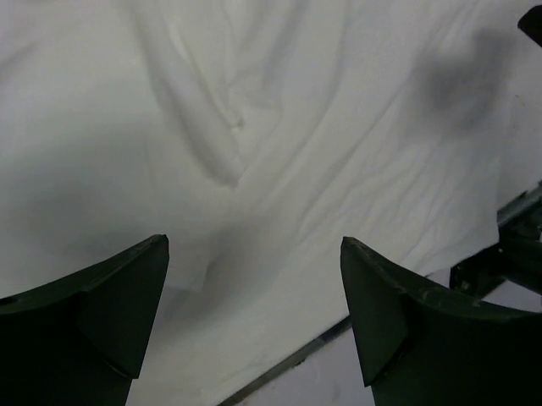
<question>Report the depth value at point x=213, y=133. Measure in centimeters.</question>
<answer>Close to 20 centimeters.</answer>
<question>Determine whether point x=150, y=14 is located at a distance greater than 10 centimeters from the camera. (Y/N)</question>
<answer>Y</answer>
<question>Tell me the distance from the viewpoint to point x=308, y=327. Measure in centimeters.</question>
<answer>The camera is 30 centimeters from point x=308, y=327.</answer>
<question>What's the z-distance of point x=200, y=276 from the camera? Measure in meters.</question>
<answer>Somewhere near 0.22 meters.</answer>
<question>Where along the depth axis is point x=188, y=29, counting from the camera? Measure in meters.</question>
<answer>Around 0.17 meters.</answer>
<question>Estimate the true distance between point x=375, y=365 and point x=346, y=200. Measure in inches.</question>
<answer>Around 7 inches, point to point.</answer>
